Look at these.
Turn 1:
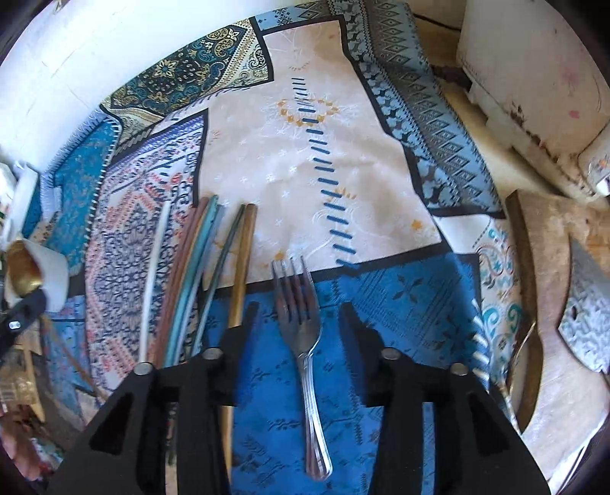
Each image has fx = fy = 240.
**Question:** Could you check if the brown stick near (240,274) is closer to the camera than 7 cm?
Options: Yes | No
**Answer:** No

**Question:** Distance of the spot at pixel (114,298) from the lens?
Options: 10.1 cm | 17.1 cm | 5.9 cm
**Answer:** 17.1 cm

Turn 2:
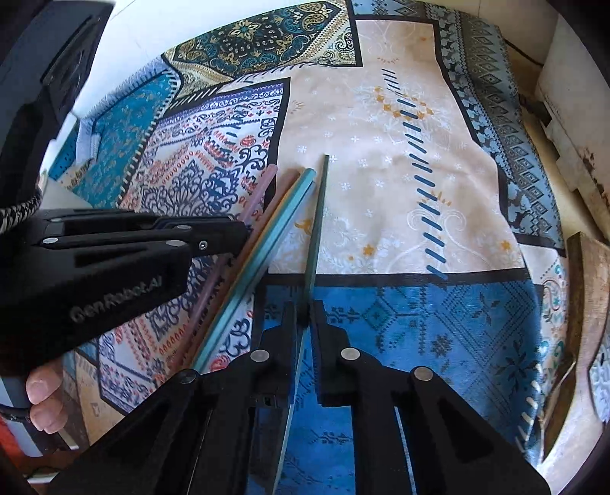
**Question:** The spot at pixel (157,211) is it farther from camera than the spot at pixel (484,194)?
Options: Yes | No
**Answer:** Yes

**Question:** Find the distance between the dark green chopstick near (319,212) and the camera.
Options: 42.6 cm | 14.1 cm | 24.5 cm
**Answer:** 14.1 cm

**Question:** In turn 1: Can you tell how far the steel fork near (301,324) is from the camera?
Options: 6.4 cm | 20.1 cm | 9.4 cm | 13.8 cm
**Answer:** 13.8 cm

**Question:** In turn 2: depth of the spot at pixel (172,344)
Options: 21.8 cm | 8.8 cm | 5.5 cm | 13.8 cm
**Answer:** 13.8 cm

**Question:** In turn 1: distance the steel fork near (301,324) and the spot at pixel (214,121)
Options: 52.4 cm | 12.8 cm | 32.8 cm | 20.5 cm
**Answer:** 20.5 cm

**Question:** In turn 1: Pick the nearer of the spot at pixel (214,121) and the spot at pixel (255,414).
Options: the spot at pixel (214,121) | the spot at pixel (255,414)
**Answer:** the spot at pixel (255,414)

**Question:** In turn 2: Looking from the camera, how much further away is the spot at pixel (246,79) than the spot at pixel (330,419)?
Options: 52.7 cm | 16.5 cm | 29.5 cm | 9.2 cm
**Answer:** 9.2 cm

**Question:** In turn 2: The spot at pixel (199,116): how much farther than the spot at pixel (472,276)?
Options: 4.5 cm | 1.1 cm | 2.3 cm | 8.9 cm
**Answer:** 8.9 cm

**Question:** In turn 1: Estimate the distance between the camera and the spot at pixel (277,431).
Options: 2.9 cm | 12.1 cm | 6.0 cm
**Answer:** 12.1 cm

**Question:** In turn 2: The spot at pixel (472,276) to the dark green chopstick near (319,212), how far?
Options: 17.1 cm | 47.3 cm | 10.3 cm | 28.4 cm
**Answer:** 10.3 cm

